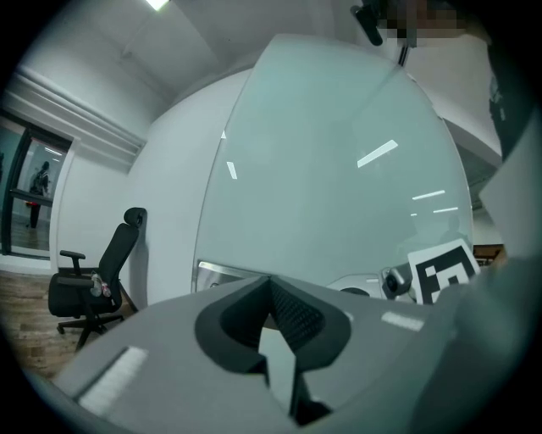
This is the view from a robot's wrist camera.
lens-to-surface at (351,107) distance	0.350 m
